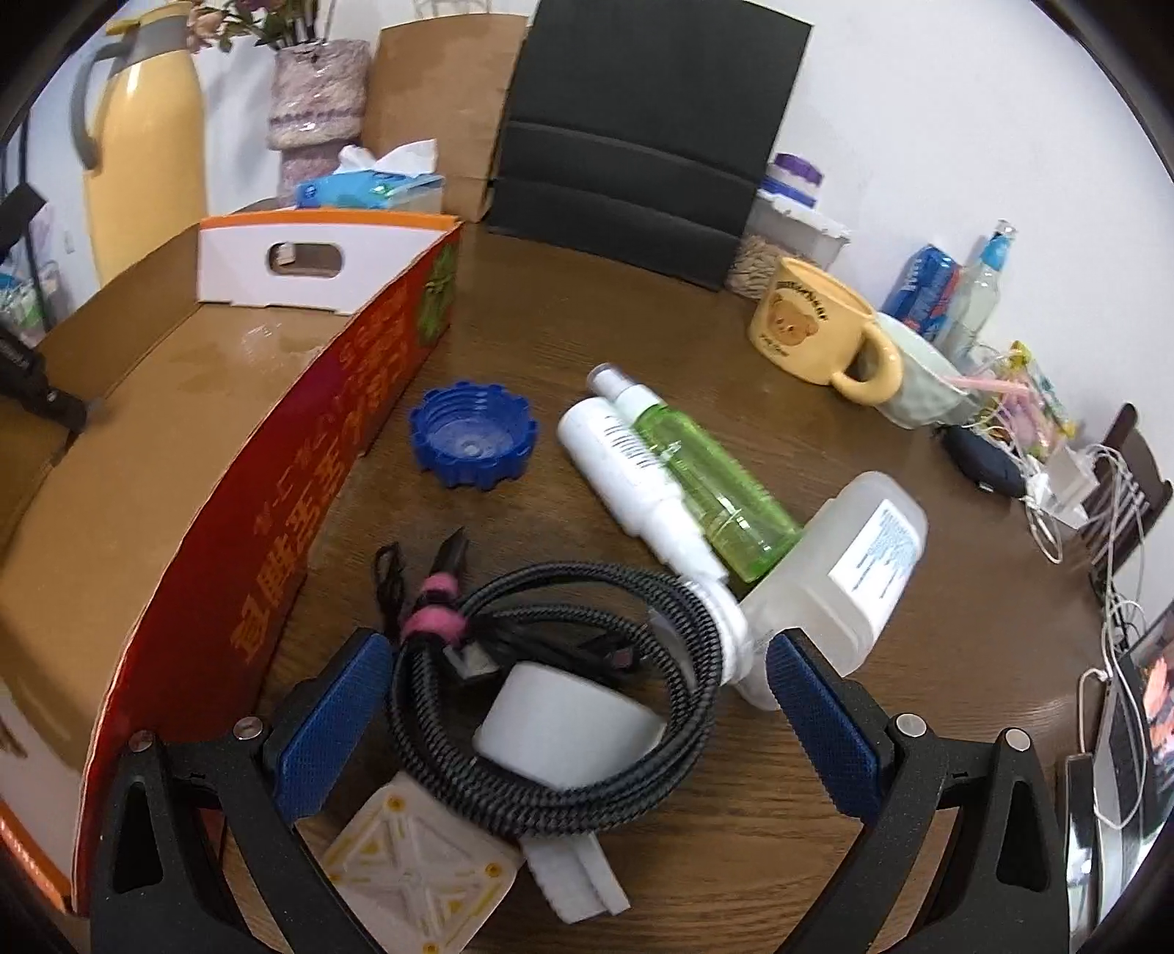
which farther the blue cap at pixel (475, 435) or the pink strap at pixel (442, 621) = the blue cap
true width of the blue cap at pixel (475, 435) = 5.2 cm
